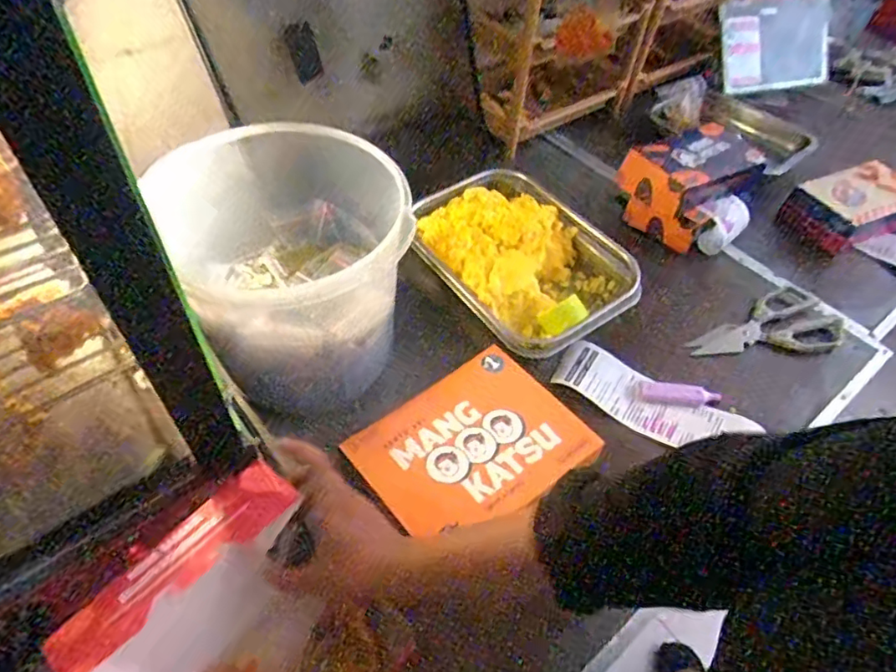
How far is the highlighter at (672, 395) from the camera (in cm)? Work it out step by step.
Endpoints: (634, 389), (721, 398)
Actual size: about 10.5 cm
Size in the image = sqrt((721 - 634)^2 + (398 - 389)^2) = 87 px
Focal length: about 570 px
Distance from the camera = focal length * actual size / size in the image = 570 * 10.5 / 87 = 68.8 cm
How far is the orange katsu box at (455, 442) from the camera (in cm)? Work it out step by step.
Endpoints: (385, 506), (555, 396)
Actual size: about 20.9 cm
Size in the image = sqrt((555 - 385)^2 + (506 - 396)^2) = 202 px
Distance from the camera = focal length * actual size / size in the image = 570 * 20.9 / 202 = 59.0 cm
